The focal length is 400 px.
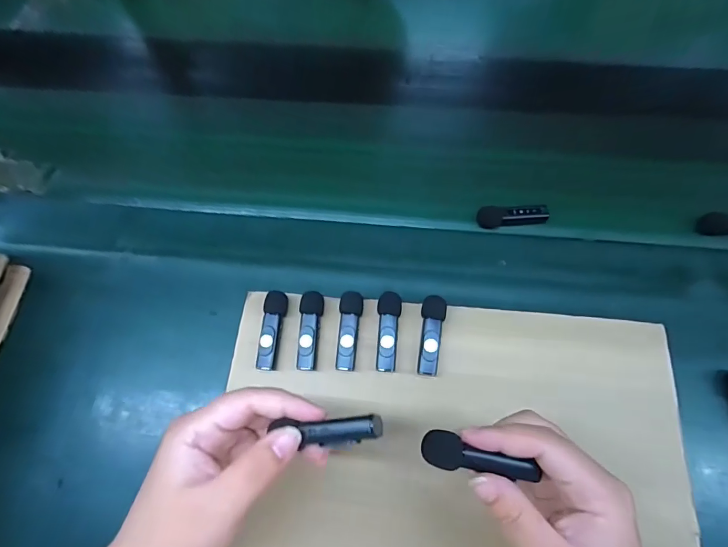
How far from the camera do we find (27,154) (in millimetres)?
439

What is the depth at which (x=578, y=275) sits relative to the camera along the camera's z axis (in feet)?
1.174

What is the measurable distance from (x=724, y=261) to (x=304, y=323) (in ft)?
1.205

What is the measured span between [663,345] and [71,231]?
52.4 centimetres

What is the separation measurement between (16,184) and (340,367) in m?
0.386

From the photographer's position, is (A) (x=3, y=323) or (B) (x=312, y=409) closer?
(B) (x=312, y=409)

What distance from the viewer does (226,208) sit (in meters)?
0.401

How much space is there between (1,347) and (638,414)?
1.713ft

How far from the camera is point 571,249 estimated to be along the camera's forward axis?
0.367 m

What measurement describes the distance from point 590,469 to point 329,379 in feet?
0.615

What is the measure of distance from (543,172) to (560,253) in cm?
12.8

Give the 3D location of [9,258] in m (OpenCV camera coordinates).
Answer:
(-0.313, -0.013, 0.354)

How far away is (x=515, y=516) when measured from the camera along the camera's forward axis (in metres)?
0.202

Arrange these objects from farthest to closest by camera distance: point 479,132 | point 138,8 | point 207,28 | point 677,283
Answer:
1. point 207,28
2. point 138,8
3. point 479,132
4. point 677,283

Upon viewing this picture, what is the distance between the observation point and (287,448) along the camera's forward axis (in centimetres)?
21.0

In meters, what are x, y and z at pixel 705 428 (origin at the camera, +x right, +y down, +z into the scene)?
(0.259, 0.118, 0.305)

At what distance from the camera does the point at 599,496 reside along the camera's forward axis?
201mm

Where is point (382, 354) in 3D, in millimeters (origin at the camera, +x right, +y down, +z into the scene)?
(14, 64, 319)

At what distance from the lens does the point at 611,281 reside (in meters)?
0.353

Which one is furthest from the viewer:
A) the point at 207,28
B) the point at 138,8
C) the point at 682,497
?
the point at 207,28

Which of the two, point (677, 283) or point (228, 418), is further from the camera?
point (677, 283)

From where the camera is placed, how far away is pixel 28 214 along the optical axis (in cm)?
38.8

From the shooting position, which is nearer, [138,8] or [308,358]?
[308,358]
